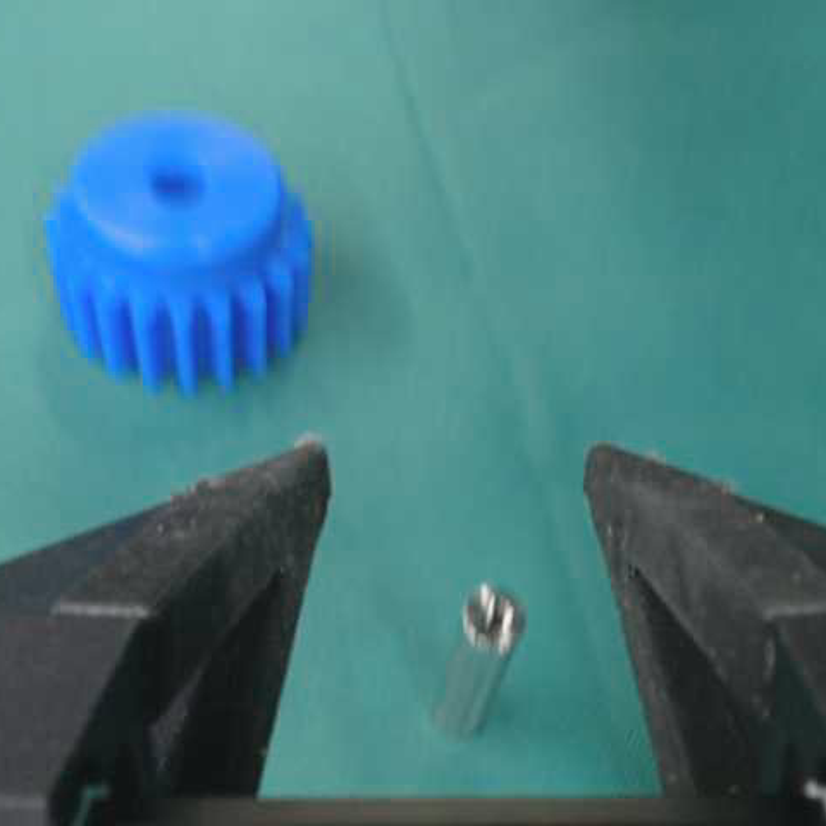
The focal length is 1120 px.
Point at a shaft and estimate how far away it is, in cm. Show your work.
Position in the image: (480, 658)
Endpoints: (455, 655), (505, 668)
Apparent size = sqrt((505 - 455)^2 + (668 - 655)^2) = 52 px
Actual size: about 1.0 cm
Depth = focal length * actual size / apparent size = 1120 * 1.0 / 52 = 21.5 cm
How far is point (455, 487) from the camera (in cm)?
28.1
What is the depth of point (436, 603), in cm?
26.2
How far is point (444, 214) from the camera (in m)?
0.34
